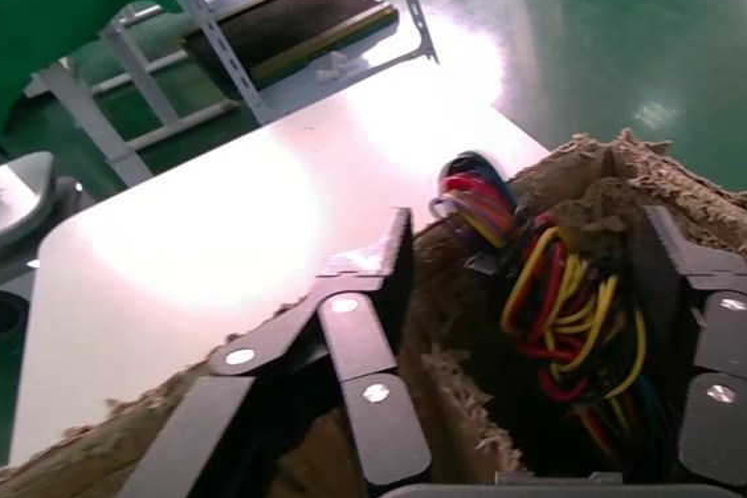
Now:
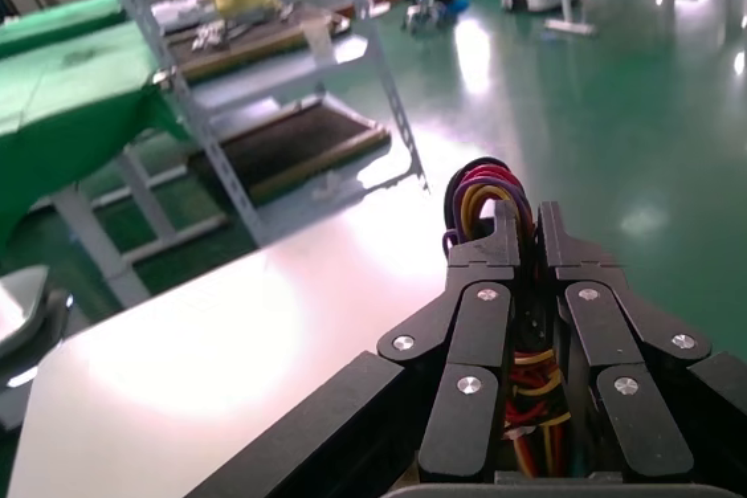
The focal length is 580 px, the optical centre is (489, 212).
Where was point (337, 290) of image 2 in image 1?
[345, 168]
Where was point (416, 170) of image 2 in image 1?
[426, 49]
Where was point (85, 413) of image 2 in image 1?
[93, 291]
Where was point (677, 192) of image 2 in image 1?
[699, 77]
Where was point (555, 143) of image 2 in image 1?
[571, 25]
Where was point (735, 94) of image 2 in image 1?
out of view
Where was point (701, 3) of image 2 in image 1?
out of view
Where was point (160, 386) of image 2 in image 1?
[167, 265]
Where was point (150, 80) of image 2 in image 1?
out of view
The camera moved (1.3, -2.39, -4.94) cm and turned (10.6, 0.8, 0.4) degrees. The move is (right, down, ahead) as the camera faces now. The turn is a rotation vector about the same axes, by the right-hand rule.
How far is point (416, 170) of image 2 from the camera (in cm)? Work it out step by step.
In image 1: (426, 49)
Lens distortion: small
Corrected for the turn = (426, 49) rotated by (-10.6, -0.8, -0.4) degrees = (419, 161)
Shift in y = 161 - 170 = -9 px, too small to triangulate
Depth by eye ≈ 170.5 cm
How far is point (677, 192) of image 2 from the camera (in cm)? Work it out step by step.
In image 1: (699, 77)
Lens distortion: small
Corrected for the turn = (699, 77) rotated by (-10.6, -0.8, -0.4) degrees = (684, 186)
Shift in x = 684 - 677 = 7 px, too small to triangulate
Depth by eye ≈ 204.2 cm
